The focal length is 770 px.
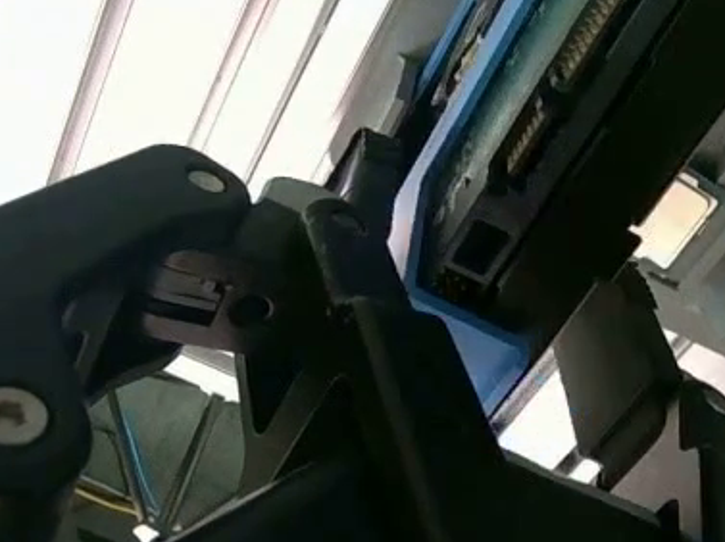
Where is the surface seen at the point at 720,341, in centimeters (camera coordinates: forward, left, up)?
(28.4, -13.9, -2.7)

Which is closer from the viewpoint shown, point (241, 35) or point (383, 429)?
point (383, 429)

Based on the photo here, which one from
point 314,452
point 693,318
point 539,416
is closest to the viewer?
point 314,452

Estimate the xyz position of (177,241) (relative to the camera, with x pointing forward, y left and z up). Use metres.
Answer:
(0.097, 0.023, 0.004)

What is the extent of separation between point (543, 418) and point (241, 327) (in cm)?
24.1

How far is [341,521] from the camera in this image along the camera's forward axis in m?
0.072

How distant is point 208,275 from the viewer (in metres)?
0.106

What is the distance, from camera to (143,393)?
1429 mm

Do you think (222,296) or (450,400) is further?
(222,296)

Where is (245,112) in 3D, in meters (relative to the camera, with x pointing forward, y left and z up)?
(0.271, 0.040, 0.055)

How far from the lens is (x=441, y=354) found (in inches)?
3.46

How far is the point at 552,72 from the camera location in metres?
0.101

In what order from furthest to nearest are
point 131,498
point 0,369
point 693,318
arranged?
point 131,498 → point 693,318 → point 0,369

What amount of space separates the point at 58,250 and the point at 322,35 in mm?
186

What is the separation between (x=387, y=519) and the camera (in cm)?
7.2

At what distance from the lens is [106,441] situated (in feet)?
4.916

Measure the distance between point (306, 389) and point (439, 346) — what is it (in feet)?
0.064

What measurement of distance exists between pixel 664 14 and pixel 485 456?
0.191 feet

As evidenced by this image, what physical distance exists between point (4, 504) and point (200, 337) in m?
0.052

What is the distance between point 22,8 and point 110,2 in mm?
30

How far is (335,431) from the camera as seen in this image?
0.088 metres

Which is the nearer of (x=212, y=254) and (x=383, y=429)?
(x=383, y=429)

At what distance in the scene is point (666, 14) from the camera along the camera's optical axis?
9.1cm
